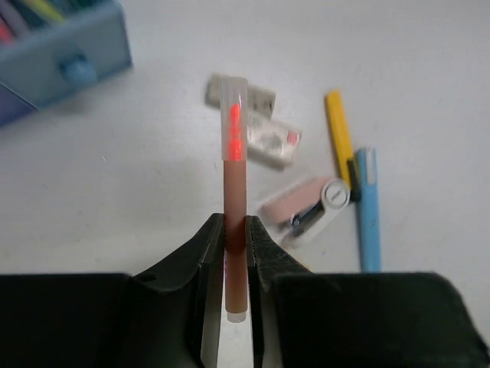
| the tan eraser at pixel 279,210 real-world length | 5cm. |
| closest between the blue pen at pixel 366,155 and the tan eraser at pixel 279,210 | The tan eraser. |
